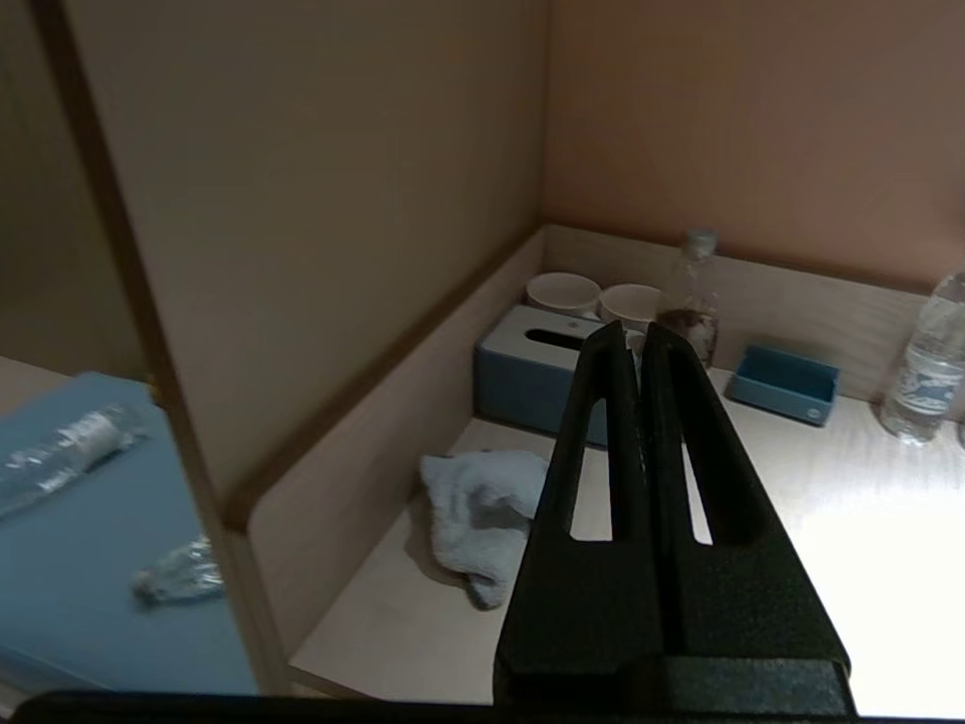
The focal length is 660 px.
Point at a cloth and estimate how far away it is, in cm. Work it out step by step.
Position in the image: (485, 507)
Opposite edges: (484, 450), (484, 608)
Size in the image = 608 - 450 = 158 px
True size: about 12.5 cm
Distance = focal length * true size / size in the image = 660 * 12.5 / 158 = 52.2 cm
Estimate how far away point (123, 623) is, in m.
0.73
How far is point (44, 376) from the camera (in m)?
1.15
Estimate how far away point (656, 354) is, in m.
0.13
